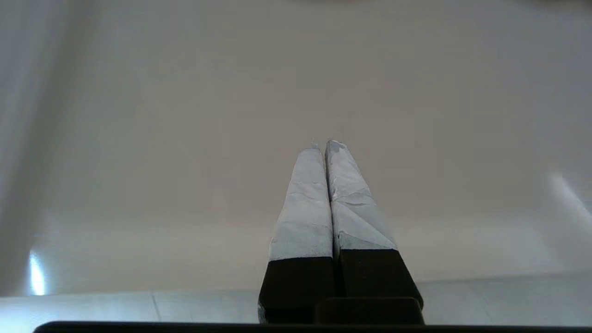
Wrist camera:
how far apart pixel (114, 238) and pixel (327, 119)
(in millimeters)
225 millimeters
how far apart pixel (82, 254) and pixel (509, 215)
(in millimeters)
395 millimeters
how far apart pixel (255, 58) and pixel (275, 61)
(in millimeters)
22 millimeters
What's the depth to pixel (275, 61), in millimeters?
328 millimeters
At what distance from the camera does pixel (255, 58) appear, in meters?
0.327 meters
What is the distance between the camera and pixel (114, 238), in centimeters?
25.5 centimeters
